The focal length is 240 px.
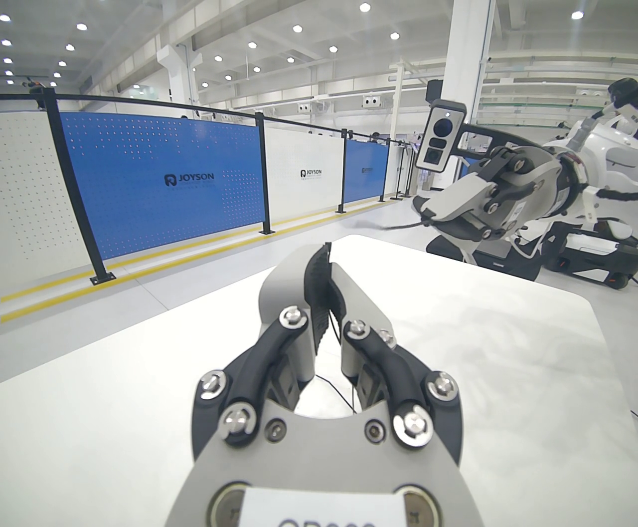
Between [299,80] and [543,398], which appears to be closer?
[543,398]

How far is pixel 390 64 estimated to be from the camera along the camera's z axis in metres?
4.557

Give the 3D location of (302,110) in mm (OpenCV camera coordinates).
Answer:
(-495, -3405, 5211)

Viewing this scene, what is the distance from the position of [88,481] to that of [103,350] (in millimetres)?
178

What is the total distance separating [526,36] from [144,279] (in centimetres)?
677.1

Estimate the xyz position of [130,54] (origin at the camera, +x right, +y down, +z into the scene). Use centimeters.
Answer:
(-373.8, -401.3, 415.3)

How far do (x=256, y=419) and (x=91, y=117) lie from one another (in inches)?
78.84

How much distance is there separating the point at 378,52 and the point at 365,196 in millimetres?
3154

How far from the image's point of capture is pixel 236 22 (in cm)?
396.3

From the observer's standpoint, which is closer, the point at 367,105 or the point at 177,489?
the point at 177,489

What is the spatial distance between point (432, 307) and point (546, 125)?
5858mm

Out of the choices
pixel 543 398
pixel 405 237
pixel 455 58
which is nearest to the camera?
pixel 543 398

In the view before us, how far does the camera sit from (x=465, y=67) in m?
3.453

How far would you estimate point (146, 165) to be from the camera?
157.3 cm

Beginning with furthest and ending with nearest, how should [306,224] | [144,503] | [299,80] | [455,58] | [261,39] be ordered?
1. [299,80]
2. [261,39]
3. [455,58]
4. [306,224]
5. [144,503]

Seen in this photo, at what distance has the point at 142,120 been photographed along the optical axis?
1.485 m

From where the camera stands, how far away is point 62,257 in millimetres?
1349

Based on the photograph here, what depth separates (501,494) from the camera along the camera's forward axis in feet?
0.574

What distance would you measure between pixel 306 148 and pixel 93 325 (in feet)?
8.318

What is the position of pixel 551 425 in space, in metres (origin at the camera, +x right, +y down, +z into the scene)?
(0.239, 0.171, 0.226)

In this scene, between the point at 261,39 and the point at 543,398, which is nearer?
the point at 543,398

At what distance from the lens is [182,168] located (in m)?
1.772

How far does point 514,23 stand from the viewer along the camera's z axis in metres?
3.548
